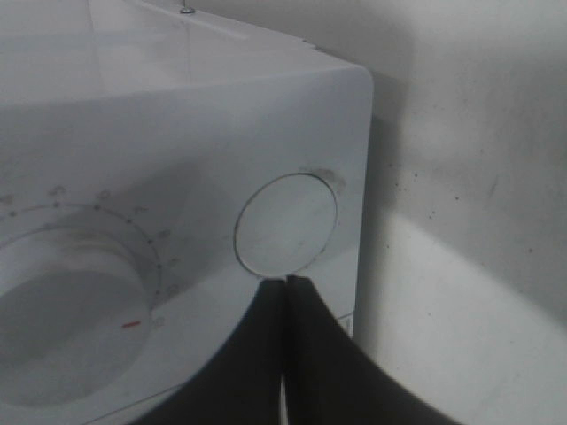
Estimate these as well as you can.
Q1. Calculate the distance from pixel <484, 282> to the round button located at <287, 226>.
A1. 2 inches

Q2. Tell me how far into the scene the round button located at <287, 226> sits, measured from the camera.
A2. 5 inches

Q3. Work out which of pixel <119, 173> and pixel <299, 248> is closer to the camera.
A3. pixel <119, 173>

